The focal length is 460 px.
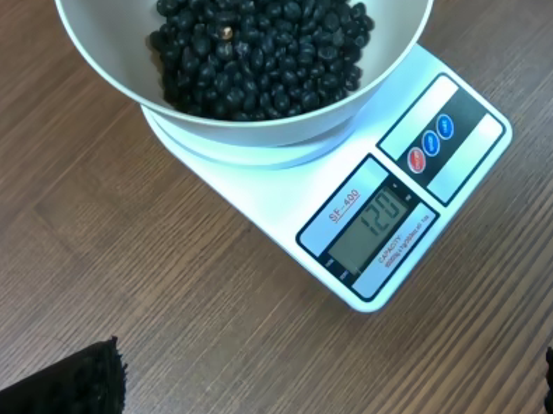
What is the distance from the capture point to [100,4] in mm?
231

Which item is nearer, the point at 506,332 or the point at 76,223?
the point at 506,332

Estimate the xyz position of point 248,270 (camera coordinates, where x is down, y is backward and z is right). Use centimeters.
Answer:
(3.8, -27.4, -1.5)

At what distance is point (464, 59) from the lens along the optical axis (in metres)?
0.299

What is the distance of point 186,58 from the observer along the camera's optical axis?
24.8cm

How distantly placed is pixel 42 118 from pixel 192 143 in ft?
0.389

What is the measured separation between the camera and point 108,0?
0.238 m

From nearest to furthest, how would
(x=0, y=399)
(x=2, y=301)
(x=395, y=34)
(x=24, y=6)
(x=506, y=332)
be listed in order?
(x=0, y=399) < (x=395, y=34) < (x=506, y=332) < (x=2, y=301) < (x=24, y=6)

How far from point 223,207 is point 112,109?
97 mm

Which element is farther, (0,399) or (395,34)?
(395,34)

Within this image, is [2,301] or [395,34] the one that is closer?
[395,34]

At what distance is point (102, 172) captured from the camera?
29.6 cm

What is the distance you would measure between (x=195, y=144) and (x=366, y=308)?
12.8 centimetres

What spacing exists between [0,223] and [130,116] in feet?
0.318

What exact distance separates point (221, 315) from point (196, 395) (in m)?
0.045

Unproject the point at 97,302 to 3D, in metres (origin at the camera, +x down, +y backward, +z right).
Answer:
(0.055, -0.276, -0.100)

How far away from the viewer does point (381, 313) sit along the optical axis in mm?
262

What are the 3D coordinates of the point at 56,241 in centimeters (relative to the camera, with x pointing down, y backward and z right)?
(2.0, -28.7, -12.7)

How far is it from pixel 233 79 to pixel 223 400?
17.5 centimetres

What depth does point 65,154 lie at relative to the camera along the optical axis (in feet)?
0.986

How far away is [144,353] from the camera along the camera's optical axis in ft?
0.875

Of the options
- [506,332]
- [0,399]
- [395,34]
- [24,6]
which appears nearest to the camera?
[0,399]

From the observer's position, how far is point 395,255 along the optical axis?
0.253 m
